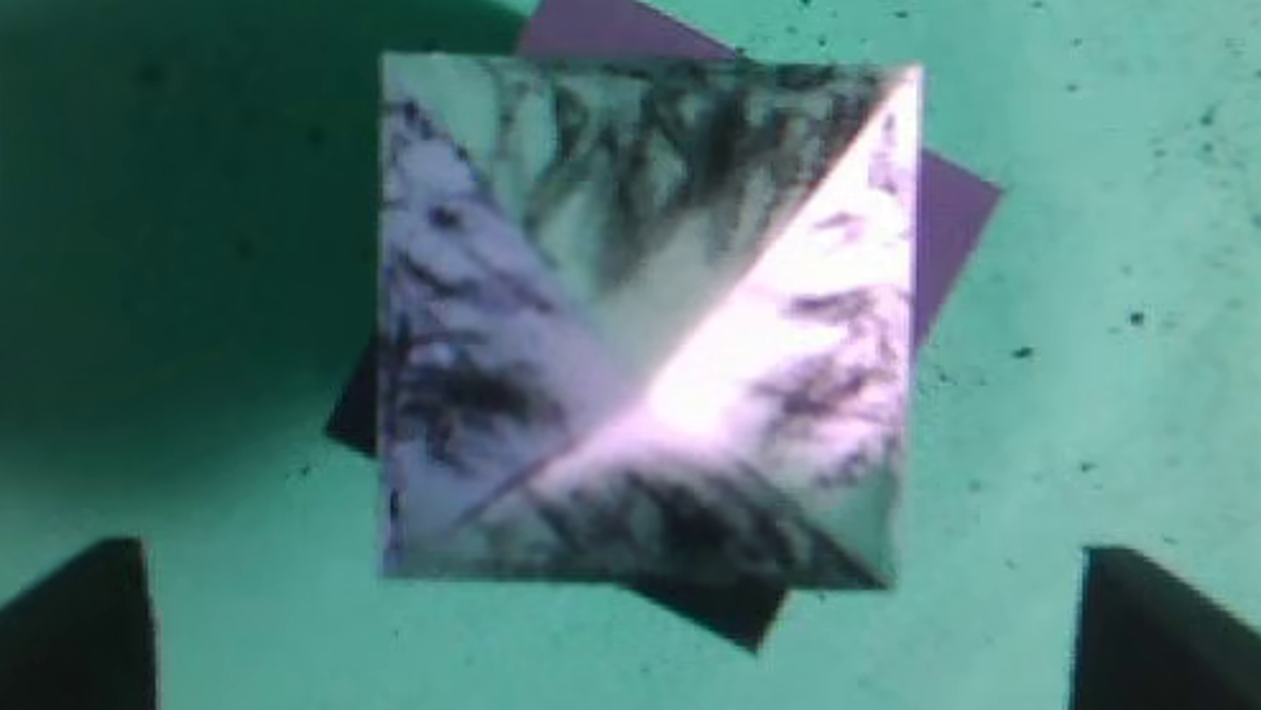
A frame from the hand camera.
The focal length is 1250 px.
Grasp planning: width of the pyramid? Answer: 0.051m
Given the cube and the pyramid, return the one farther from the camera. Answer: The cube
